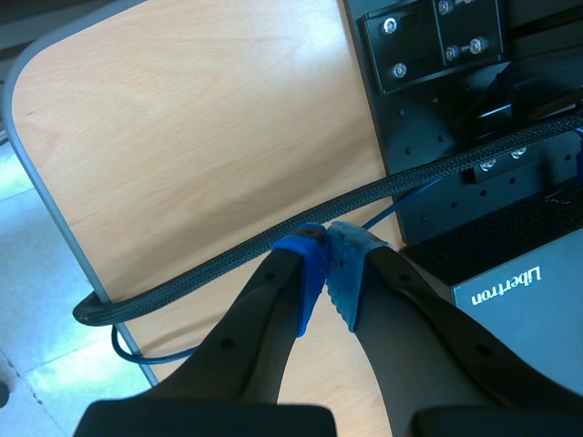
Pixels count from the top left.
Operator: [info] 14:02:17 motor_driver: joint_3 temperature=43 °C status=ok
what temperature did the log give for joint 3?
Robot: 43 °c
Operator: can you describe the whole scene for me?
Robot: a gripper with dark fingers and blue tips is reaching over a light wood tabletop with a grey edge. a thick braided cable and a thinner blue one run across the table toward some dark metal equipment on the right. a pale tiled floor shows past the table's edge on the left.
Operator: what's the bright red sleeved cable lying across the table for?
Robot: the sleeved cable across the table is actually black, not red.
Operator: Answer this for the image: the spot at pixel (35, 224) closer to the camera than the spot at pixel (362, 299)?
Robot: Nope.
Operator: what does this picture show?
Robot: a robot gripper is closed near some cables above a wooden table, next to dark metal hardware.
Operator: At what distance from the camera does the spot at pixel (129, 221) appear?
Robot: 25.6 cm.
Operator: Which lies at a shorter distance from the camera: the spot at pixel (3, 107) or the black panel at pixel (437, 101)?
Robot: The spot at pixel (3, 107).
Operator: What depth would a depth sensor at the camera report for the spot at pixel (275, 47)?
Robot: 24.8 cm.
